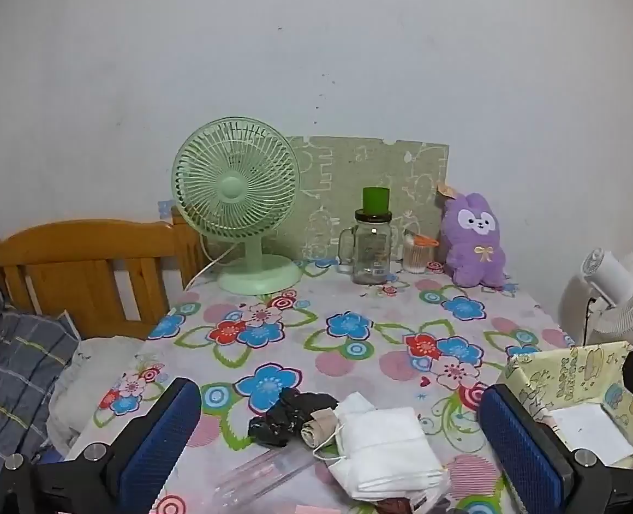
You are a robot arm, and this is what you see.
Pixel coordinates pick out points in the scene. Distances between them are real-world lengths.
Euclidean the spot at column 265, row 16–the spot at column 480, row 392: 0.816 m.
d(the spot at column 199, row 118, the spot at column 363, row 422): 0.704 m.
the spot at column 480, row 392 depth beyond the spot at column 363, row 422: 0.114 m.
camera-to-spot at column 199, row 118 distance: 0.691 m.
